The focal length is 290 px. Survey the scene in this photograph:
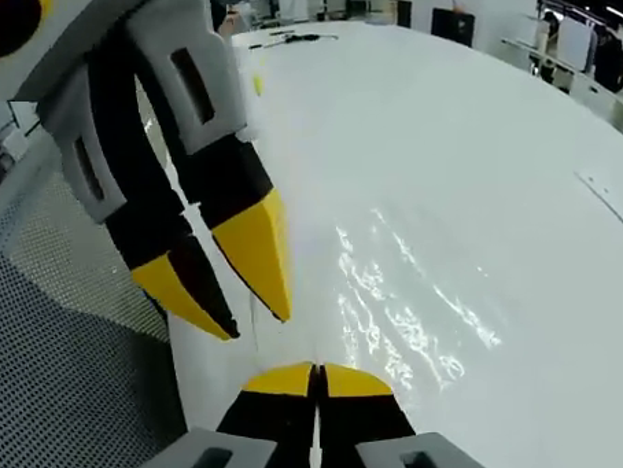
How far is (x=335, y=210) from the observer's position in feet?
0.953

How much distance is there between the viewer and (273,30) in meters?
1.267

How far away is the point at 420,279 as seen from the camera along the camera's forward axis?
23.0cm

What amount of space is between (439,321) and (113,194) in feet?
0.725

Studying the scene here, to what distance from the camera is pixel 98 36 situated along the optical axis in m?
0.061

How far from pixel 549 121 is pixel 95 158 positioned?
0.758 m

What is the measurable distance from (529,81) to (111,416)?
1.218m

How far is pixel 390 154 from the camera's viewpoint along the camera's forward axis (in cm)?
35.8

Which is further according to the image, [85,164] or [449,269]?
[449,269]

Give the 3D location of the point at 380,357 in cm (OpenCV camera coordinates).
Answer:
(4.8, 8.7, 18.8)

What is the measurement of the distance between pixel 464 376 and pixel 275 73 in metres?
0.711

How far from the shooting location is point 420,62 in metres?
0.710

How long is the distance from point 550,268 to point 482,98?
473 millimetres

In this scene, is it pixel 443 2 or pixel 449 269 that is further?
pixel 443 2

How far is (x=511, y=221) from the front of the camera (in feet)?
0.872

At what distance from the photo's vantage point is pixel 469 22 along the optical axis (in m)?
1.655

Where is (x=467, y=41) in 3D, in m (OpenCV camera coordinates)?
(1.302, -1.596, 1.783)

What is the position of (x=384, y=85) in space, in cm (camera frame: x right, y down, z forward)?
(15.5, -31.3, 54.6)

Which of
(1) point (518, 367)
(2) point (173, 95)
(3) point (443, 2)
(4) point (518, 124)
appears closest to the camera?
(2) point (173, 95)

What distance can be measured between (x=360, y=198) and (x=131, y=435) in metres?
0.297

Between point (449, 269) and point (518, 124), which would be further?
point (518, 124)

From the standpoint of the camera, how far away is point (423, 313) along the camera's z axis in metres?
0.208

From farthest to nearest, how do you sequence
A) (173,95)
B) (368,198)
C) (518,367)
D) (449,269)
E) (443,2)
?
(443,2) → (368,198) → (449,269) → (518,367) → (173,95)
